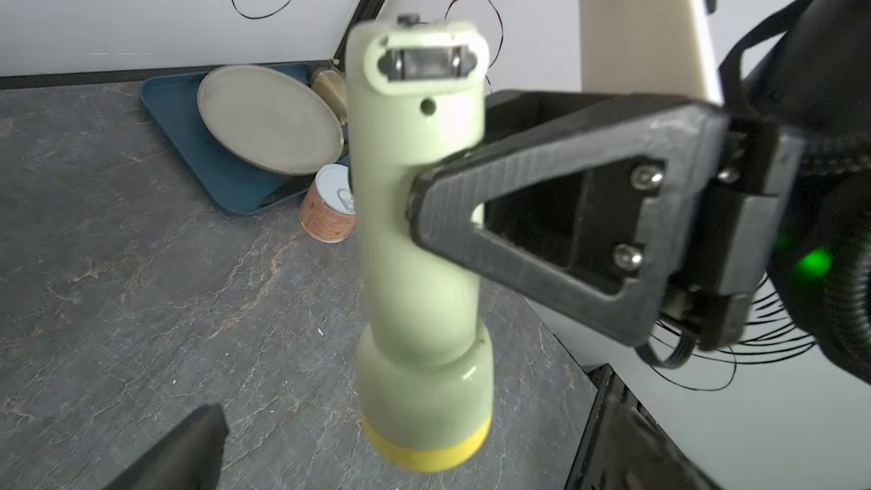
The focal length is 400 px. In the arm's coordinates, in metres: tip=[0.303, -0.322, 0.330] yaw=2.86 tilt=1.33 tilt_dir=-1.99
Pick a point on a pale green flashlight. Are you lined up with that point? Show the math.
Pale green flashlight: at (415, 70)
Going straight down, the gripper lands: below the image
Error right in the image ≈ -0.030 m
Error up in the image ≈ 0.046 m
Image right, in the arm's axes = (cos(yaw), sin(yaw)) = (cos(2.86), sin(2.86)) = (-0.961, 0.278)
Image up, in the arm's axes = (-sin(yaw), cos(yaw)) = (-0.278, -0.961)
Move = error right × image right + error up × image up = -0.030 × (-0.961, 0.278) + 0.046 × (-0.278, -0.961) = (0.016, -0.053) m
Target = tip + move = (0.303, -0.322) + (0.016, -0.053) = (0.319, -0.375) m
Length of the move = √(0.016² + (-0.053)²) = 0.055 m
Lined up (within 0.02 m)? 0.055 ≥ 0.02, so no
